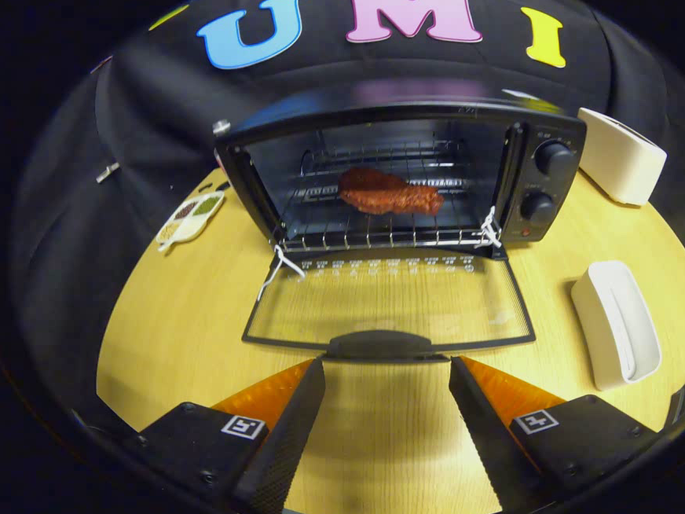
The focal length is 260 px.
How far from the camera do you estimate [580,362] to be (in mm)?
144

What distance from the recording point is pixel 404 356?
0.201 metres

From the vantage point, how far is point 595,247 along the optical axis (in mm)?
222

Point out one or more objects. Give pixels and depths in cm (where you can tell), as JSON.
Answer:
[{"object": "wire rack", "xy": [382, 235]}, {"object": "wooden table", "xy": [171, 338], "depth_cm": 29.9}, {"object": "steak-like food", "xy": [389, 192], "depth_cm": 24.9}, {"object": "dark door handle", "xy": [381, 345], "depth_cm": 20.4}]

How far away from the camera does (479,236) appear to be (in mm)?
238

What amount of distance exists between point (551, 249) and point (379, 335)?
0.250m

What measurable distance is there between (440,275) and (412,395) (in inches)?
5.81

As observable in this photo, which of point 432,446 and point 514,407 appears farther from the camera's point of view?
point 432,446

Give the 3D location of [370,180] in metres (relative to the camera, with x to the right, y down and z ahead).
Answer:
(0.028, -0.096, 0.269)

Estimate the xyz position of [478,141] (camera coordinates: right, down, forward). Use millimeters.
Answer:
(152, -156, 240)

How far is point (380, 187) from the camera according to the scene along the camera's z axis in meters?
0.258

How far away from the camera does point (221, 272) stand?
1.179 feet

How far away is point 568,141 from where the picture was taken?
13.0cm

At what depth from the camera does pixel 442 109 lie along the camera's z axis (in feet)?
0.475

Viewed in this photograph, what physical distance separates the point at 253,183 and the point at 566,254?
0.380 metres

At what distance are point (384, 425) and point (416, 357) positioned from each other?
0.252 ft

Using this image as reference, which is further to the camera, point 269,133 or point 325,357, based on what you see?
point 325,357

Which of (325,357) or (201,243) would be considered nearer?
(325,357)
